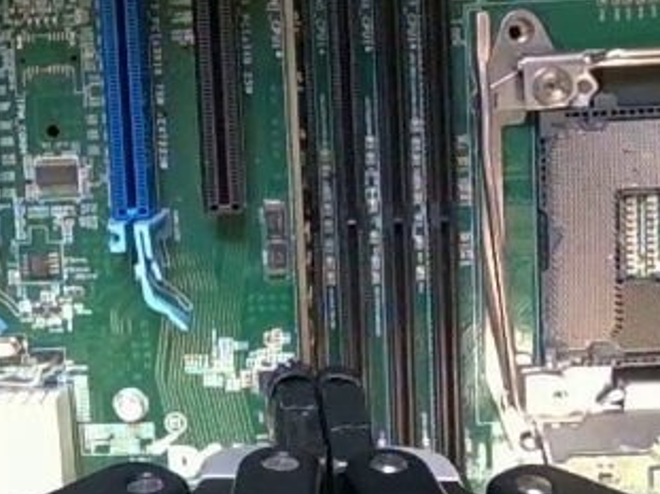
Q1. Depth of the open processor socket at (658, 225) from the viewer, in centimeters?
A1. 19.6 cm

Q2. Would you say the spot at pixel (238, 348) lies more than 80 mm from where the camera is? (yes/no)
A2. Yes

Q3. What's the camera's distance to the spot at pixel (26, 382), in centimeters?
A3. 19.3 cm

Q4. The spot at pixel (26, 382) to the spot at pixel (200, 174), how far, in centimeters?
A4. 6.3 cm

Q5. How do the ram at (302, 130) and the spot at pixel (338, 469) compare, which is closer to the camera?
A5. The spot at pixel (338, 469)

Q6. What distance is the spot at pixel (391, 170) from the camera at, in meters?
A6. 0.189 m

